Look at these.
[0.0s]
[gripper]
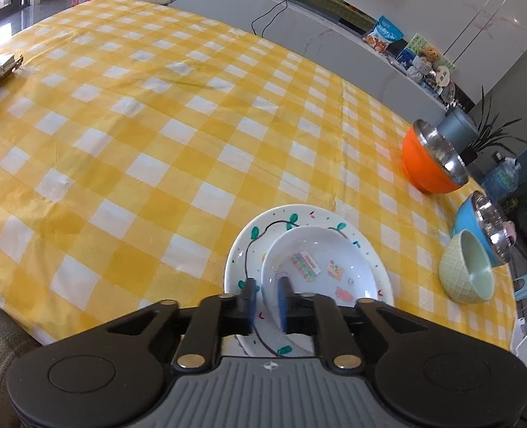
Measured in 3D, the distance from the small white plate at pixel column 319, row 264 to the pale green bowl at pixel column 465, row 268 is 17.5 centimeters.
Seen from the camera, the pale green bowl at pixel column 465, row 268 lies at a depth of 21.7 centimeters.
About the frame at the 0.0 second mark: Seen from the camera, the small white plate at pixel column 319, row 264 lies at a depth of 19.1 centimeters.
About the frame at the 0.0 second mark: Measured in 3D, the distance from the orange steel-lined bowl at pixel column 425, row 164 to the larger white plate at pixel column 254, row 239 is 26.8 centimeters.
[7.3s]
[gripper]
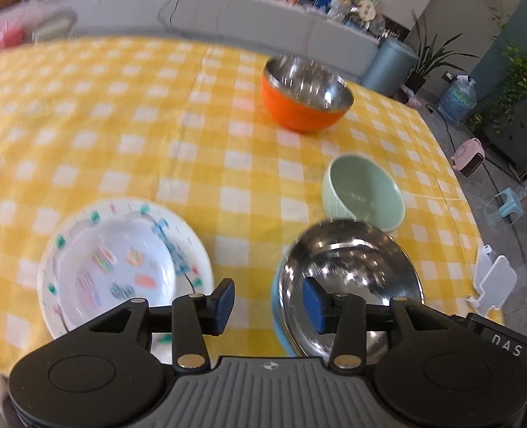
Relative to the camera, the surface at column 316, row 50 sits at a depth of 138.5 centimeters.
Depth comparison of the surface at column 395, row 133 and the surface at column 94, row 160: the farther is the surface at column 395, row 133.
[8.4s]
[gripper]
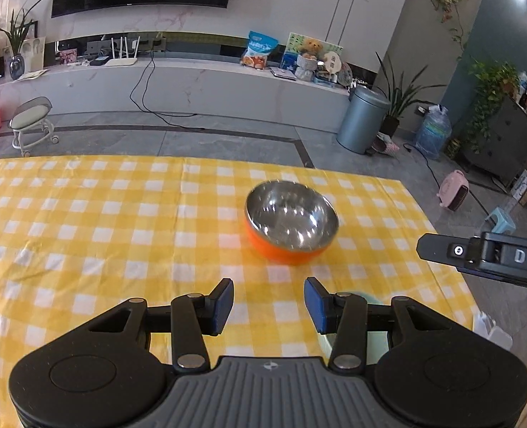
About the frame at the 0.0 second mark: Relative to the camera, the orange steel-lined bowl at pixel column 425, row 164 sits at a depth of 30.4 centimeters.
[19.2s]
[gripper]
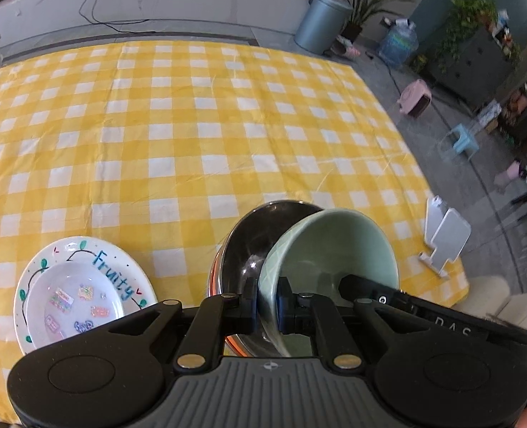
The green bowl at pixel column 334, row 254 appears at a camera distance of 16.9 centimeters.
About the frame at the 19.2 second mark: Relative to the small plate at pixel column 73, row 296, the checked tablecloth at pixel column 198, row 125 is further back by 14.6 centimeters.
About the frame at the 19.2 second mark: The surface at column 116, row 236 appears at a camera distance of 22.3 centimeters.
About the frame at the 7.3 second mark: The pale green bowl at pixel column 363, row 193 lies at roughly 27.7 centimeters from the camera.
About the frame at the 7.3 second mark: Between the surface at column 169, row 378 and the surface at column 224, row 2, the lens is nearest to the surface at column 169, row 378.
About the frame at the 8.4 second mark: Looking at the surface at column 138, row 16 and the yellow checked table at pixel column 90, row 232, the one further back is the surface at column 138, row 16.
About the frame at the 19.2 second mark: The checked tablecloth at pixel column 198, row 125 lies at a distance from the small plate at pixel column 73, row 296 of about 24.3 centimeters.
